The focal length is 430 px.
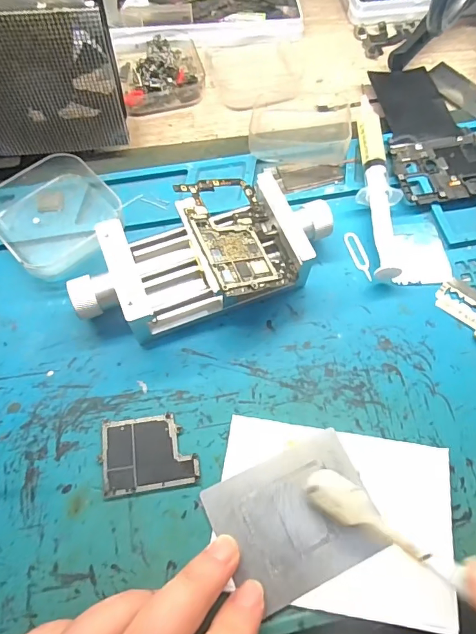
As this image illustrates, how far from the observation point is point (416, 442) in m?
0.21

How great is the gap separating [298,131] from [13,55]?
0.17m

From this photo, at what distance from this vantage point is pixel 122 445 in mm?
200

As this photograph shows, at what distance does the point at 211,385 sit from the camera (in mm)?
214

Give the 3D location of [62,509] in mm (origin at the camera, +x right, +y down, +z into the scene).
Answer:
(-78, 86, 190)

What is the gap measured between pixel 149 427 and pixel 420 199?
0.663 ft

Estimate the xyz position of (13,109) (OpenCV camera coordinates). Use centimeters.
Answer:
(-12.2, -11.2, 23.1)

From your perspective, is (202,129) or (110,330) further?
(202,129)

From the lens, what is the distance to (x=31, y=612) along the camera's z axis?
174 millimetres

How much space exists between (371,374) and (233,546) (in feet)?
0.34

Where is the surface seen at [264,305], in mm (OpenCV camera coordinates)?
(14, -6, 233)

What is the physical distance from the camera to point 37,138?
0.817 ft

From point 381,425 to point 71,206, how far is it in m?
0.21

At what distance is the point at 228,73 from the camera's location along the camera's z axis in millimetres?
306

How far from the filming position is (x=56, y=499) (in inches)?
7.53

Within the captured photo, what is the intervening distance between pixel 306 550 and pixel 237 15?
0.36 m

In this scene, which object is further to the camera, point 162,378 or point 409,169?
point 409,169

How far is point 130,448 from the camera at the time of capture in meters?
0.20

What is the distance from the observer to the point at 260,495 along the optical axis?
0.19 meters

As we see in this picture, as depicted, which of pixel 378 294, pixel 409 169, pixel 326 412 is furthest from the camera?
pixel 409 169

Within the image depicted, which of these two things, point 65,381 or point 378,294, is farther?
point 378,294

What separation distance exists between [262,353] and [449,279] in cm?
11.5

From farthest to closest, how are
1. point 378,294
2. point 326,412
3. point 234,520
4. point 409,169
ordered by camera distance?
point 409,169, point 378,294, point 326,412, point 234,520
